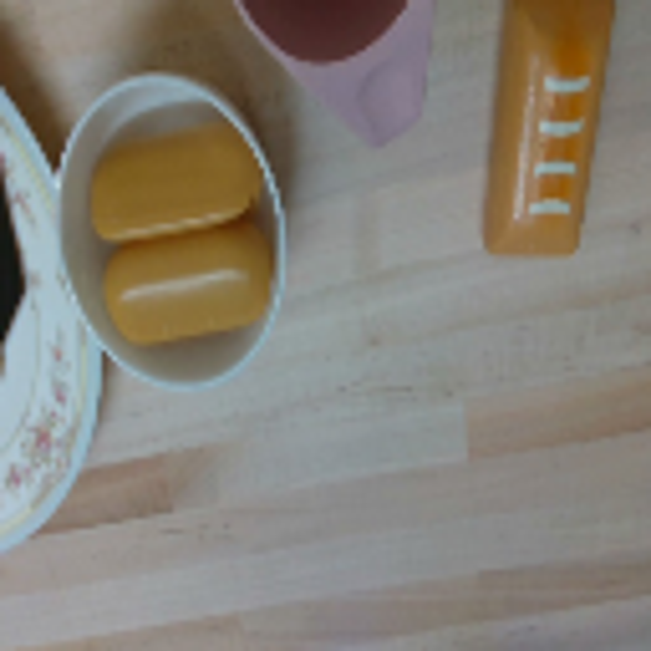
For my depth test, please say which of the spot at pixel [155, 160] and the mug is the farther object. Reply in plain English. Of the spot at pixel [155, 160] and the mug, the one with the larger depth is the spot at pixel [155, 160].
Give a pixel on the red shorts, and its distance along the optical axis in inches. No red shorts in view, so I can't say.
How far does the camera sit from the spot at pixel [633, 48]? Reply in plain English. The range from the camera to the spot at pixel [633, 48] is 12.5 inches.
